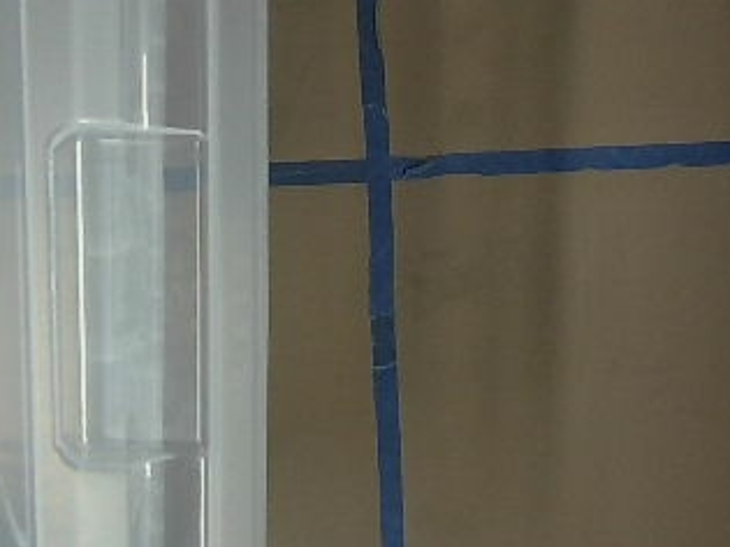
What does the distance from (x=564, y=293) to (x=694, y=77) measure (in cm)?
10.3

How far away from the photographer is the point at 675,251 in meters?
0.449

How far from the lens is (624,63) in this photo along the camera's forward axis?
0.432 metres

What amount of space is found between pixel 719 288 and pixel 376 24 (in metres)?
0.181

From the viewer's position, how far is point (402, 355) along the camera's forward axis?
0.458 meters

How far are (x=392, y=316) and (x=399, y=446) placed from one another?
0.188 ft

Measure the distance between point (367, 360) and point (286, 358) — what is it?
34mm

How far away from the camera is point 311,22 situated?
0.428 m

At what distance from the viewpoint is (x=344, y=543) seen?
0.475 metres

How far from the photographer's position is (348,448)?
0.466 metres

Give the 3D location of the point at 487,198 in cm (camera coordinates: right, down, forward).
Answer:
(5.1, -3.1, 44.4)

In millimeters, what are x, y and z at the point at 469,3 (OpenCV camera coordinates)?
(42, -108, 427)

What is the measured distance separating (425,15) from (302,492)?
209 mm

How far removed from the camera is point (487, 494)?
0.471m

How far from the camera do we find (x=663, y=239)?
1.469 feet

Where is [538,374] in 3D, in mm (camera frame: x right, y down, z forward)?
(74, 43, 460)

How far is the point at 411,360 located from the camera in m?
0.458

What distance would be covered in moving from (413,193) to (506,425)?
108 mm
